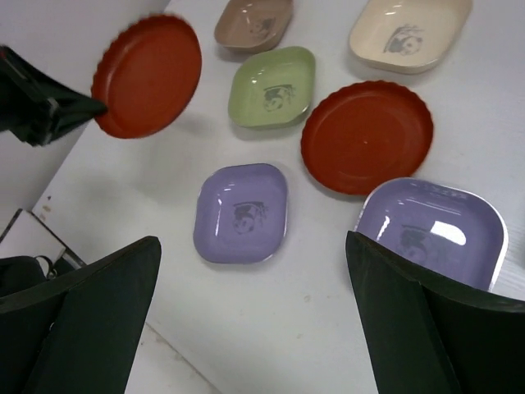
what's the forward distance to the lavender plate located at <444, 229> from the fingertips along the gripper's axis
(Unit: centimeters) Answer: 13 cm
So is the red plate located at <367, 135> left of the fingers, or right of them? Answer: right
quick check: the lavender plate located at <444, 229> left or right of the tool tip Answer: right
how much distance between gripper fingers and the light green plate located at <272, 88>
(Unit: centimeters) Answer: 45 cm
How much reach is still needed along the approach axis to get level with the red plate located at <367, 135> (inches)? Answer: 11 in
